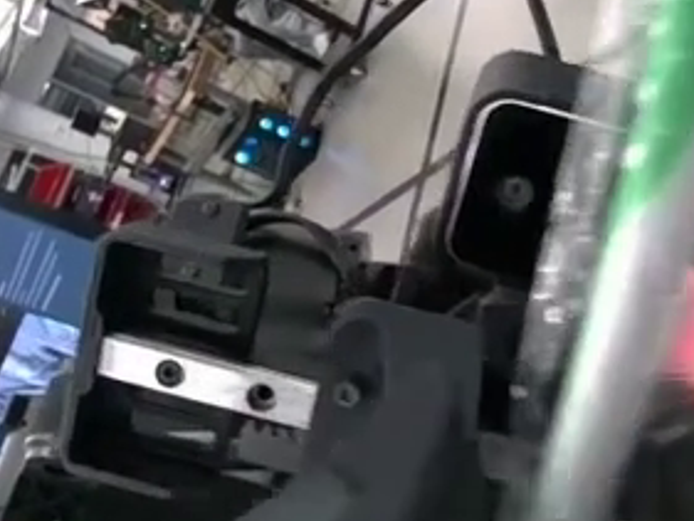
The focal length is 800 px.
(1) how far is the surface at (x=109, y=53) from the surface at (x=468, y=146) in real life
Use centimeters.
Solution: 477.7 centimeters
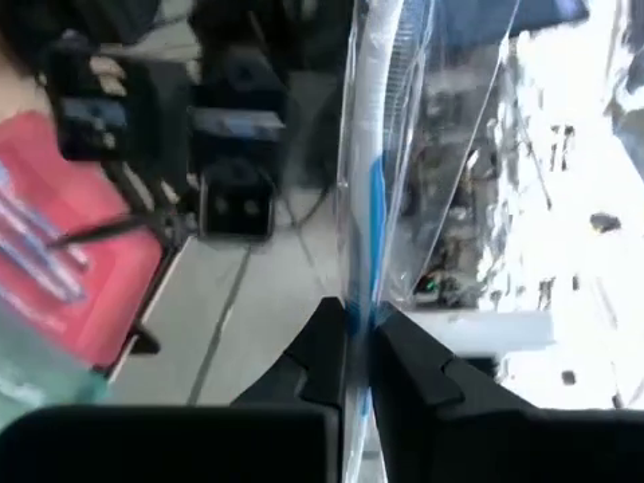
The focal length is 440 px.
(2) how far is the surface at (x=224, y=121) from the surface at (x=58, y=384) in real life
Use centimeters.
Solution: 44.6 centimeters
